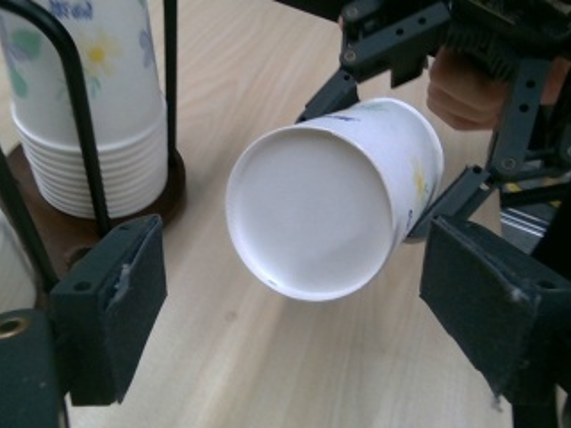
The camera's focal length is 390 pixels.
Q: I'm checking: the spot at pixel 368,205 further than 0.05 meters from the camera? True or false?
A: True
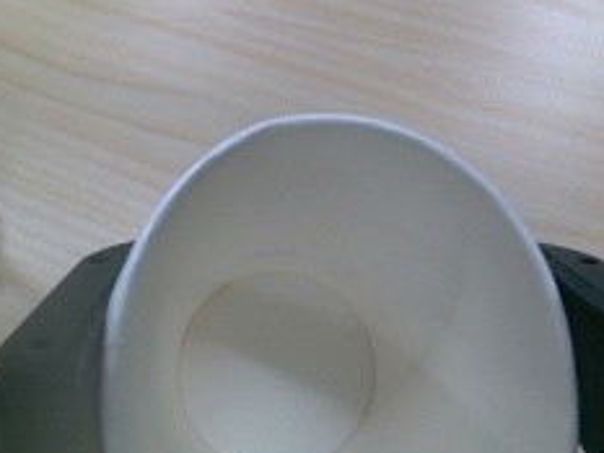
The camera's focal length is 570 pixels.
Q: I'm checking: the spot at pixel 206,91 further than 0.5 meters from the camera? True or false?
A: False
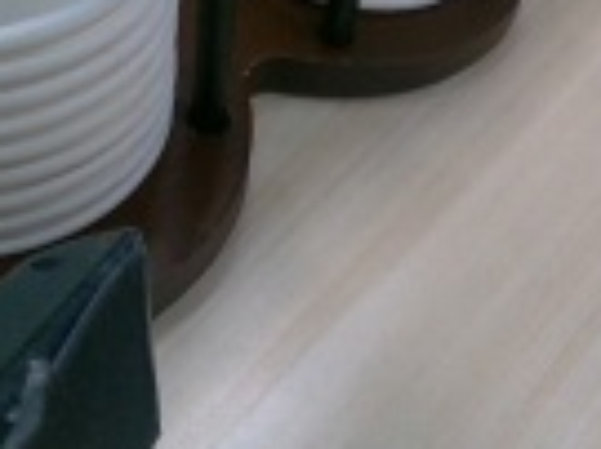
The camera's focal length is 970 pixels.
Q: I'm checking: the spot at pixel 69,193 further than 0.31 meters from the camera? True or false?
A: False
